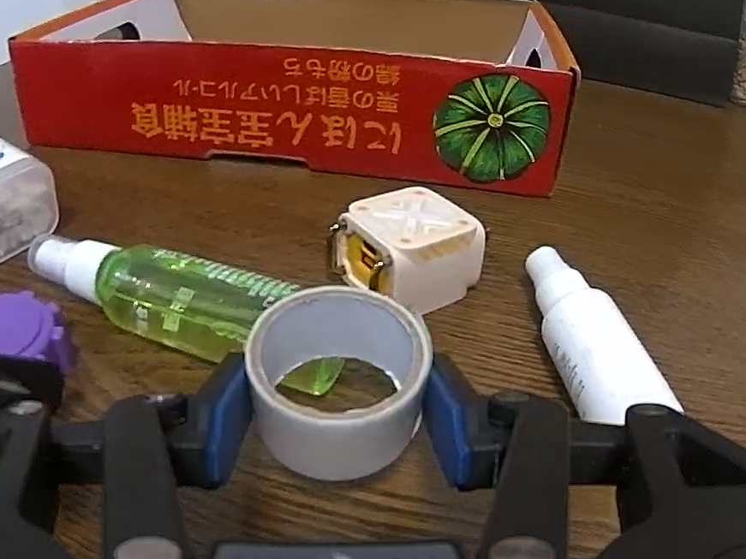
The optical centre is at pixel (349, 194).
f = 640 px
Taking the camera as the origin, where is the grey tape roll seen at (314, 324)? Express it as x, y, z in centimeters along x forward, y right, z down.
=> (15.5, -0.6, 2.6)
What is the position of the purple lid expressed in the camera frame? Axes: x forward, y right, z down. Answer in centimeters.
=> (19.3, -11.3, 3.6)
